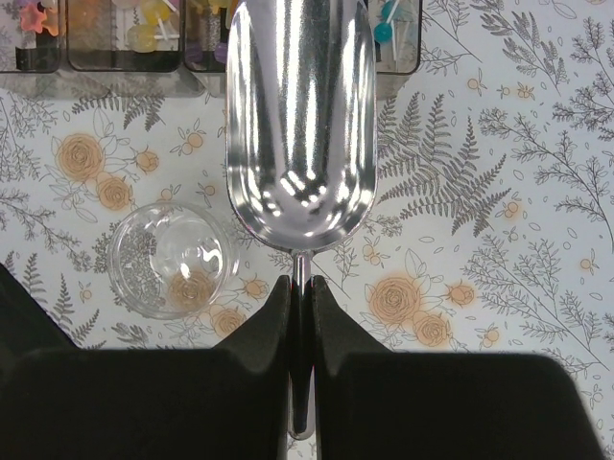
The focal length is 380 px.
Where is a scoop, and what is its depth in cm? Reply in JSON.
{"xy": [301, 162], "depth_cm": 12.1}
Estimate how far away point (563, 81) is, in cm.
30.2
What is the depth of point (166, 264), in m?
0.32
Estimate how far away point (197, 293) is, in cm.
31.9
